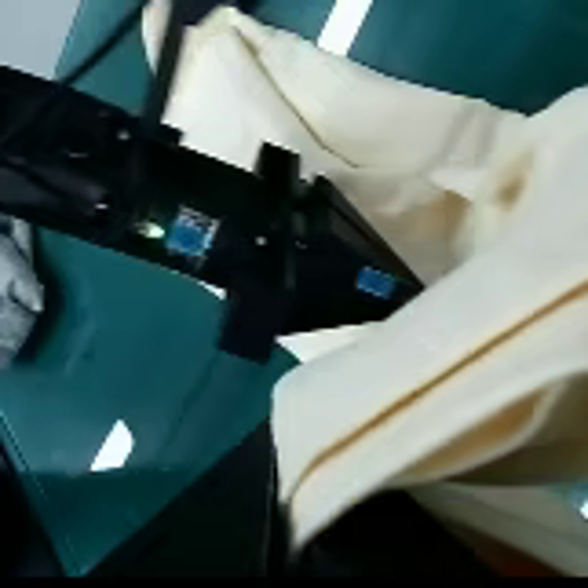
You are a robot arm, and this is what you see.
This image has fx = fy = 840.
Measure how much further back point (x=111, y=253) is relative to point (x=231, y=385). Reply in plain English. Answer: The distance from the camera to point (x=111, y=253) minus the distance to point (x=231, y=385) comes out to 12.2 cm.
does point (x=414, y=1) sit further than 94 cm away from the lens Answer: no
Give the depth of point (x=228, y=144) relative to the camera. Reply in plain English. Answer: By my estimate, point (x=228, y=144) is 54.2 cm from the camera.
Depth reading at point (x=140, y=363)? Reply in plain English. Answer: The z-distance from the camera to point (x=140, y=363) is 61.3 cm.
